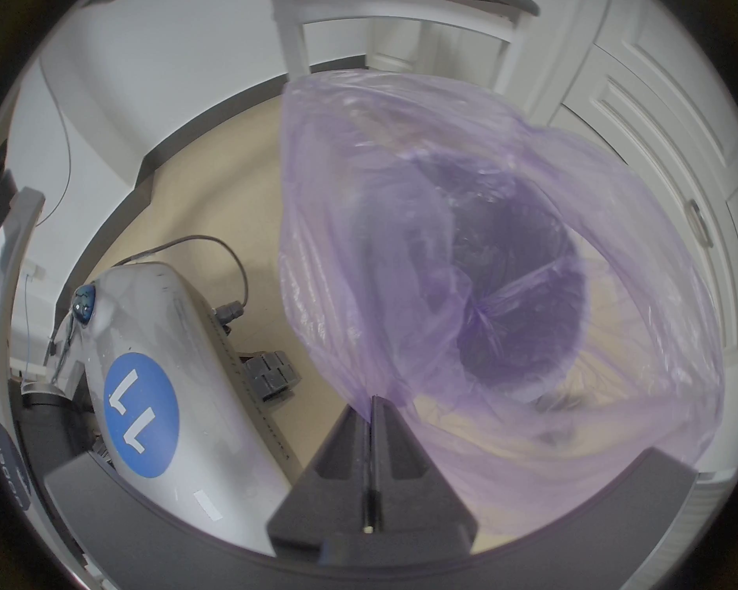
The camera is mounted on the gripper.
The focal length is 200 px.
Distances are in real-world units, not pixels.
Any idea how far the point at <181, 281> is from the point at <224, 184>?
Approximately 51.2 cm
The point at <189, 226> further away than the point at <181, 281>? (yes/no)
Yes
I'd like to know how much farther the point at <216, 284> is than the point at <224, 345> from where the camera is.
Approximately 21.5 cm
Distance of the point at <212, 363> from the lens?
Approximately 12.8 cm
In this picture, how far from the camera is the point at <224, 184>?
Approximately 48.2 cm
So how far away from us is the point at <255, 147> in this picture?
Approximately 53.4 cm
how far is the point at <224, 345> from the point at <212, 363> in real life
Approximately 4.0 cm
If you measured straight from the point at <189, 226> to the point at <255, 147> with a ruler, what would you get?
Approximately 34.2 cm
